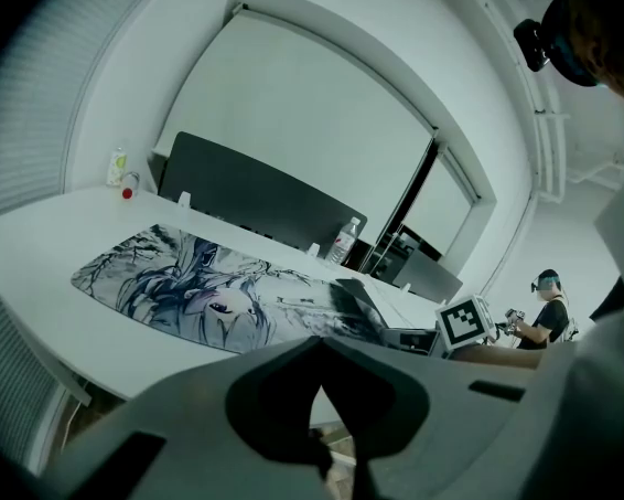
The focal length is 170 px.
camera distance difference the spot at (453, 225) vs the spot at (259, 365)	111.9 centimeters
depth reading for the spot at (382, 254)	111.1 centimeters
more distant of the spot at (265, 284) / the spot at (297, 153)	The spot at (297, 153)
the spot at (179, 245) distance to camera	34.0 centimeters
